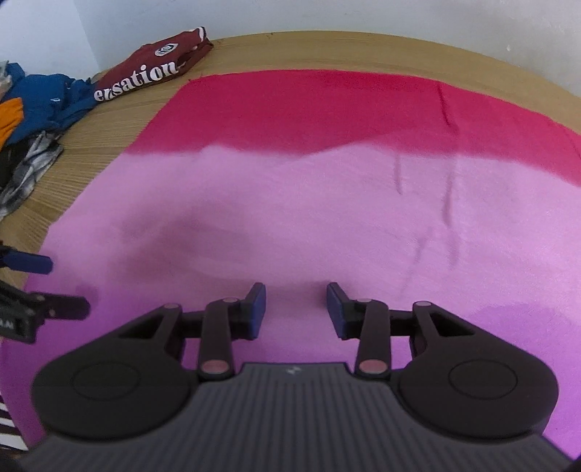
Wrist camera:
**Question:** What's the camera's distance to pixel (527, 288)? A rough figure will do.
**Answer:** About 6 in.

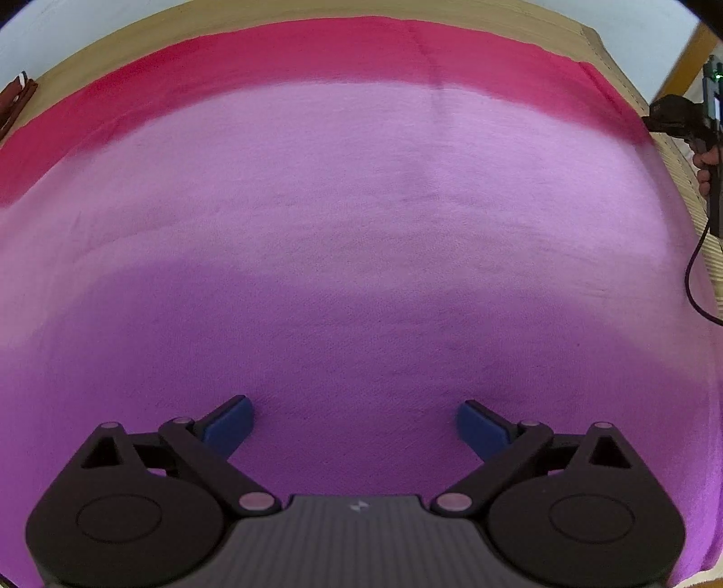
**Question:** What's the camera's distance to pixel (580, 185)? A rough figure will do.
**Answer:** About 7 in.

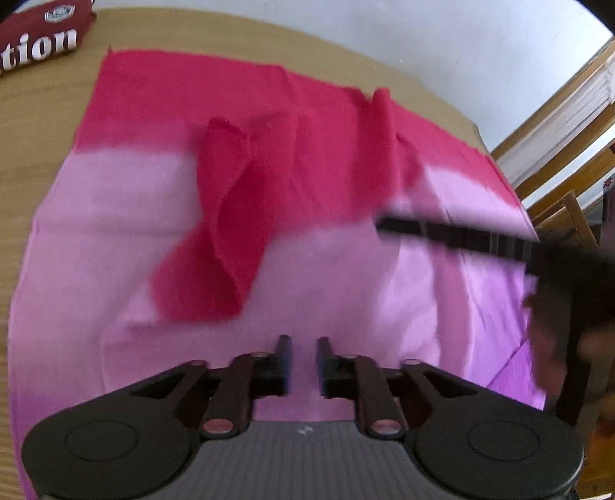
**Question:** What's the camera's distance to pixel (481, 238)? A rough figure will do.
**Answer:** About 5 in.

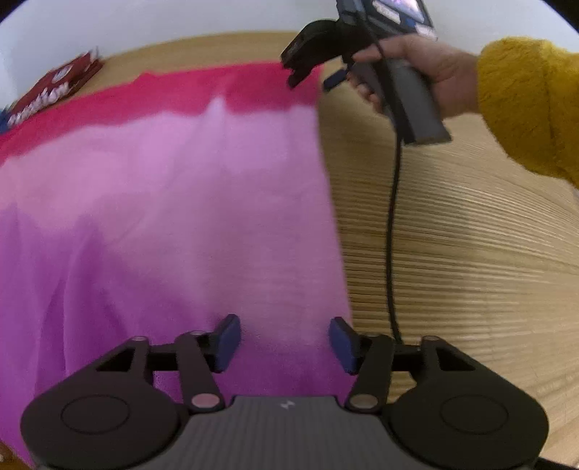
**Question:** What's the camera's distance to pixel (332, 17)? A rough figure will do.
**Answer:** About 18 in.

